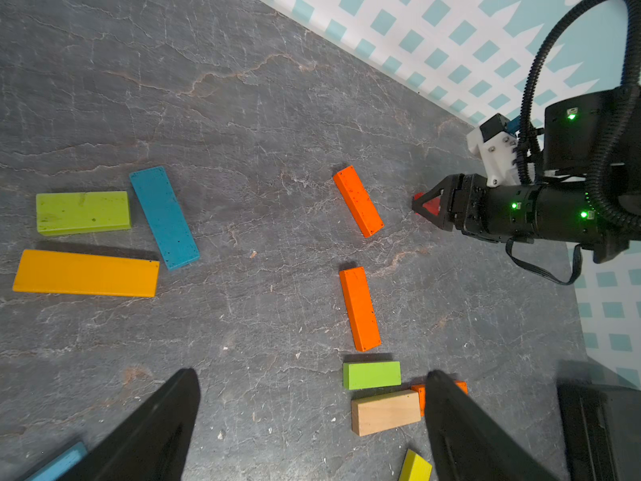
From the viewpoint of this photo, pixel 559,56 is 45.8 centimetres away.
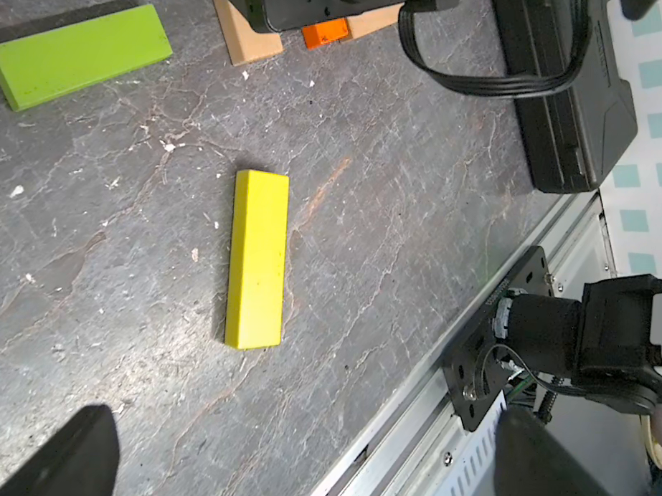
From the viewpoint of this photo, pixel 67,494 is 8.5 centimetres away.
